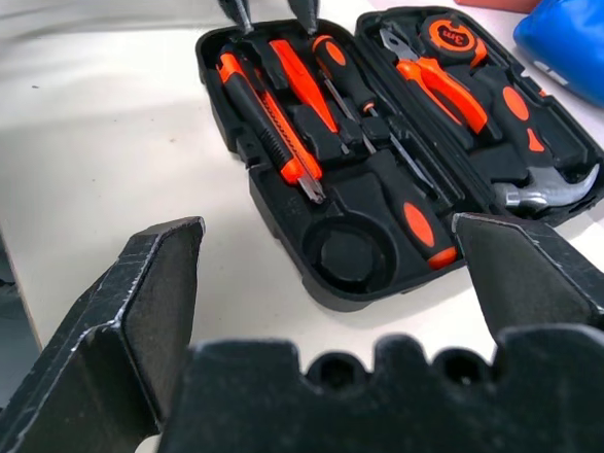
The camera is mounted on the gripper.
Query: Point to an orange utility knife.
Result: [279, 111]
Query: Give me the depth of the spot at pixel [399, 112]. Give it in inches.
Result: 12.4
